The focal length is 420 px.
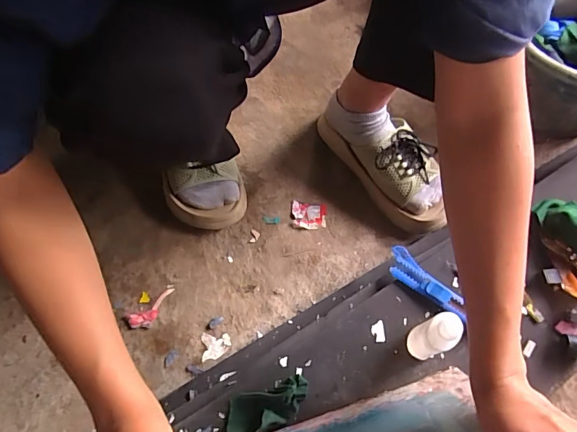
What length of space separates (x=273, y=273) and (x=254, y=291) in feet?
0.112

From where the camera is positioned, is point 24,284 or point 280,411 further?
point 280,411

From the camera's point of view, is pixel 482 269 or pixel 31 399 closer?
pixel 482 269

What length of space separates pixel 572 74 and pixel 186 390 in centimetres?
59.9

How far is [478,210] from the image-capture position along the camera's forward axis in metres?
0.301

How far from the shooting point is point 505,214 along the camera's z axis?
0.293 m

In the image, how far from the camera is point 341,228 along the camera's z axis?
22.52 inches

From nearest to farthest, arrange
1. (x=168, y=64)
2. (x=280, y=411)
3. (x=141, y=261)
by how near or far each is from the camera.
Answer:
1. (x=168, y=64)
2. (x=280, y=411)
3. (x=141, y=261)

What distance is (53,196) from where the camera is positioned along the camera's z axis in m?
0.348

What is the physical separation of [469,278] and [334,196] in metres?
0.294

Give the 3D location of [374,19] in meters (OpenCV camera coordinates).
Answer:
(0.097, -0.220, 0.461)

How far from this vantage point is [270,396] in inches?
16.73

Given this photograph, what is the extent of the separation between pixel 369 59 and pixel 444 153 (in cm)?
21.7

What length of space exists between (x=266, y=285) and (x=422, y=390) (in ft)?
0.746

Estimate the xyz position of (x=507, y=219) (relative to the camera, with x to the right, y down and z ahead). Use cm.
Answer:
(15.8, 0.3, 29.3)

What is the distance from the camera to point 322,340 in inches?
17.95

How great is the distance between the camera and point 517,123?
0.913 feet

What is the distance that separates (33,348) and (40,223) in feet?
0.863

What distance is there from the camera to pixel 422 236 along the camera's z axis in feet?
1.797

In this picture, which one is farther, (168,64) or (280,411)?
(280,411)

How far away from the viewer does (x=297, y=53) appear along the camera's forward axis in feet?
2.339

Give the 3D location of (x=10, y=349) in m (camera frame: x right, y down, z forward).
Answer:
(-0.327, 0.158, 0.509)

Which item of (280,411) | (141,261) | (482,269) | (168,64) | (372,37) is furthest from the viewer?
(141,261)
